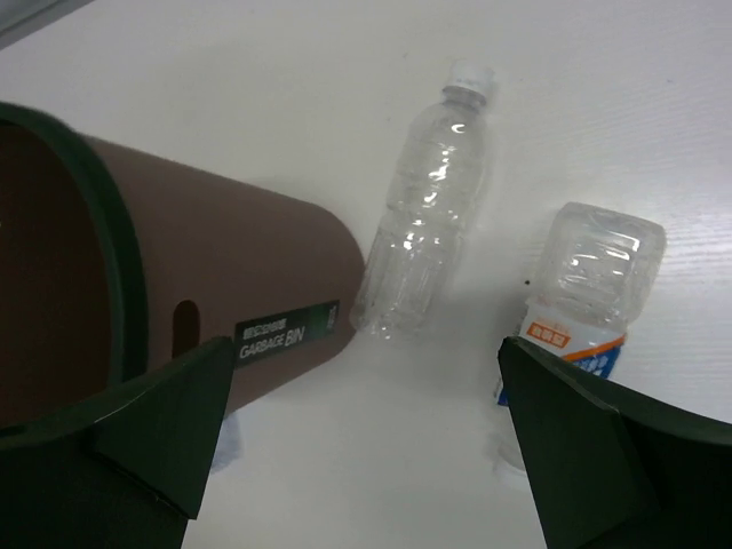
pixel [547, 510] camera distance	0.112 m
the bin at [172, 286] distance from viewpoint	0.191 m
plain bottle position in the image	[429, 223]
the labelled bottle camera distance	0.281 m
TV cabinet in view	NO
